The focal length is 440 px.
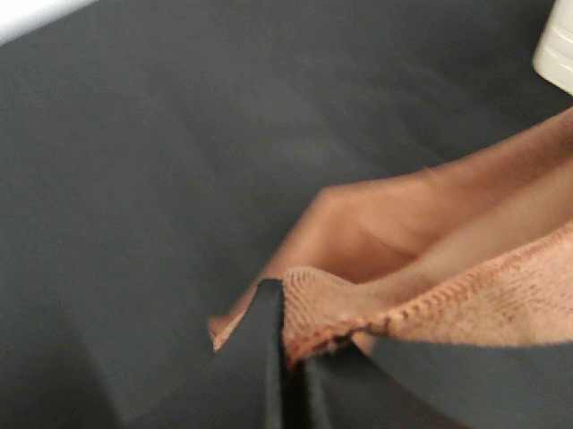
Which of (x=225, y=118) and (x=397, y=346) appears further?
(x=225, y=118)

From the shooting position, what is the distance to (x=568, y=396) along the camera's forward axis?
0.384 m

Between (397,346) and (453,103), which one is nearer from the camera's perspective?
(397,346)

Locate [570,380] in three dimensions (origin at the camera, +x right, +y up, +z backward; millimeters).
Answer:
(251, -163, -391)

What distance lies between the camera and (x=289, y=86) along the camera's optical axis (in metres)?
0.579

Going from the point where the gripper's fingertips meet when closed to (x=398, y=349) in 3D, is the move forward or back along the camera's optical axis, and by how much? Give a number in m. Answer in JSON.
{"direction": "forward", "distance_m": 0.298}

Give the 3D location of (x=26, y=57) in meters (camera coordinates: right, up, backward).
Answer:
(-0.382, 0.204, -0.660)

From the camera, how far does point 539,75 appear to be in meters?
0.540

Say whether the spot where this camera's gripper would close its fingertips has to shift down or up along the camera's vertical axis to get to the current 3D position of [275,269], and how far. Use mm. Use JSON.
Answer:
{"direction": "down", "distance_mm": 46}

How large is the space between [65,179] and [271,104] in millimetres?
271

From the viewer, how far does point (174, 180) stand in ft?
1.739

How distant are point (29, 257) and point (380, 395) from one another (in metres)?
0.529

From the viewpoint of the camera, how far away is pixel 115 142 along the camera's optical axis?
22.29 inches

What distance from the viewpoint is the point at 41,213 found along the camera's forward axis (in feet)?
1.730

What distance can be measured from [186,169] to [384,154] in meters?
0.237

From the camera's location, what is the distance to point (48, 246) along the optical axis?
506mm

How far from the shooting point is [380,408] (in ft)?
0.206

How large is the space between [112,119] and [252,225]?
0.250 meters

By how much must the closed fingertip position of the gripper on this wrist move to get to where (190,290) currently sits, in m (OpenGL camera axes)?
(-0.100, -0.069, -0.348)

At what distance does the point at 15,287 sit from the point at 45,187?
0.125 meters

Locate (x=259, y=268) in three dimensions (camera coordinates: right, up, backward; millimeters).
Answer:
(-27, -78, -470)

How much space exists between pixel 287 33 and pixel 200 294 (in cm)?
37.8

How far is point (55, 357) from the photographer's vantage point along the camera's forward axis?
44.8 centimetres

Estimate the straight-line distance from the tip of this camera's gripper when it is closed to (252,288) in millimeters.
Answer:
349
